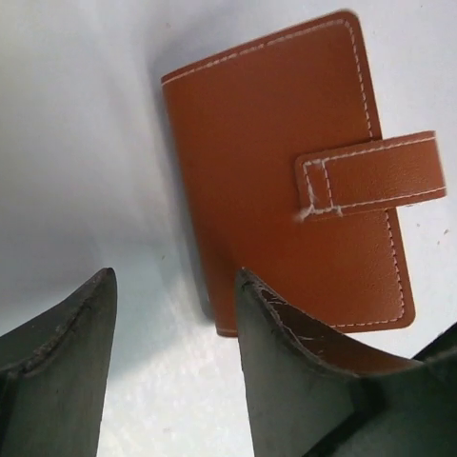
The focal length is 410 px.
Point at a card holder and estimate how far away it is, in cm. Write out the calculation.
Pixel: (299, 181)
Endpoints: (190, 209), (437, 154)
Size in pixels = √((437 - 190)² + (209 - 154)²) = 253 px
Real size ≈ 8.2 cm
Depth = focal length · real size / size in pixels = 410 · 8.2 / 253 = 13.3 cm
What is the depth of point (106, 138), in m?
0.153
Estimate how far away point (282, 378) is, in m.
0.081
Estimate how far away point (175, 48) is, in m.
0.163
